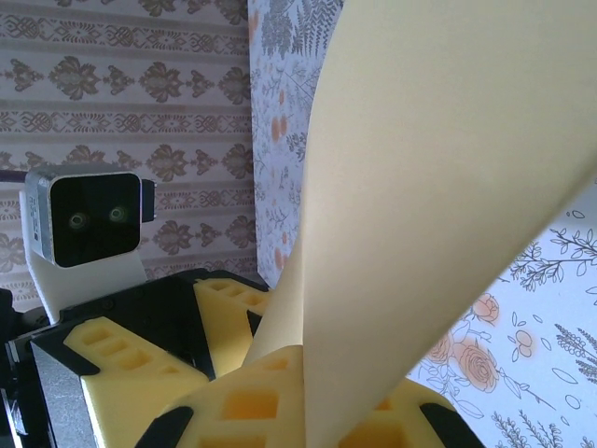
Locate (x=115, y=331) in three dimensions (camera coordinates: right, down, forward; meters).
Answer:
(-0.072, 0.042, 0.141)

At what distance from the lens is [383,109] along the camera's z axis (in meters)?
0.066

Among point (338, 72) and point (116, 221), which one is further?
point (116, 221)

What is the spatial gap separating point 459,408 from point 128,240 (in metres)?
0.227

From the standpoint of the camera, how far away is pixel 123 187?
6.76 inches

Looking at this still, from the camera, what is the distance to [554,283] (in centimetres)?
16.9

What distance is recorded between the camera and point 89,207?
162mm

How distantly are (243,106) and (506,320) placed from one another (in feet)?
2.030

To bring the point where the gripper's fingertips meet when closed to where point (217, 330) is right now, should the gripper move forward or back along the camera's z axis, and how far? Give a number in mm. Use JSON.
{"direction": "forward", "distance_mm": 84}

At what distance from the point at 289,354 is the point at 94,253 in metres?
0.128

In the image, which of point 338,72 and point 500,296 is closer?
point 338,72

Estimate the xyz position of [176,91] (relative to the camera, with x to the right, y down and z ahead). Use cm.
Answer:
(-22.5, -23.8, 65.4)

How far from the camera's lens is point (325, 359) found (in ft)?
0.228

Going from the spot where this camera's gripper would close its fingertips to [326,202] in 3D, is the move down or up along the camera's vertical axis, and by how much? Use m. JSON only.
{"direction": "up", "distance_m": 0.040}

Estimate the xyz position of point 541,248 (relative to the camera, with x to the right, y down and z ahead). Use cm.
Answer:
(11.6, 1.2, 17.4)

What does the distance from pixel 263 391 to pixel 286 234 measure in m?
0.473

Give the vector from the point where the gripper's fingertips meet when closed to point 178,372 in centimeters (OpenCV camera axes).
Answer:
(-4.3, 1.5, 3.1)

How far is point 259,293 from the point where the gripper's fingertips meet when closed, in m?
0.091

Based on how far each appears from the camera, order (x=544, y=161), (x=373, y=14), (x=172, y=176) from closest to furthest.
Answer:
(x=544, y=161) → (x=373, y=14) → (x=172, y=176)

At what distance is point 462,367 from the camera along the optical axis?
22.9cm

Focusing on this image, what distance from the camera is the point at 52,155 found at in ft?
1.968

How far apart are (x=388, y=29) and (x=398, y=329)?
54 millimetres

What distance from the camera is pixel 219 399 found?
0.215 feet

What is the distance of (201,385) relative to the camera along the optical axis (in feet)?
0.403

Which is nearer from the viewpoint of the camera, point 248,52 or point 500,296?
point 500,296

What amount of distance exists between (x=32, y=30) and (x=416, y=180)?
0.730 metres

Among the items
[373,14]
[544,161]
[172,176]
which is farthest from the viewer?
[172,176]
